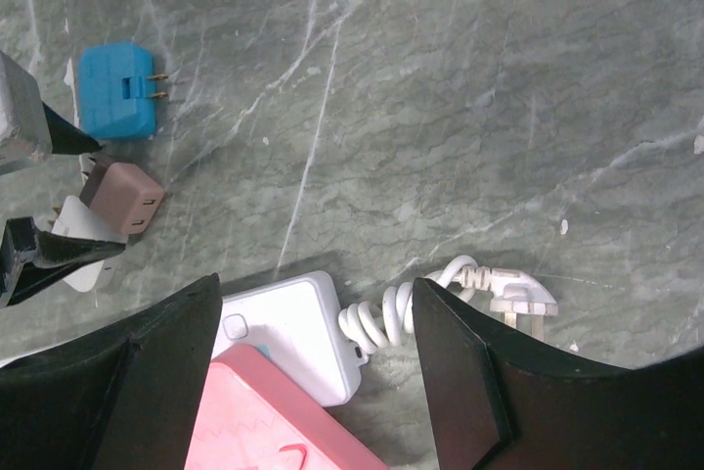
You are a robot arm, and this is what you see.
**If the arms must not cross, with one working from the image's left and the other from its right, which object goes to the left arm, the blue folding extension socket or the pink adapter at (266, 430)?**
the blue folding extension socket

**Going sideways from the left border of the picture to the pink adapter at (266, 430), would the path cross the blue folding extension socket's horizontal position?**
yes

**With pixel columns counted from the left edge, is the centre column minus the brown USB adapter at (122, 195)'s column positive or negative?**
positive

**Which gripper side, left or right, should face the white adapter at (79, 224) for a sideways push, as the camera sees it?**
left

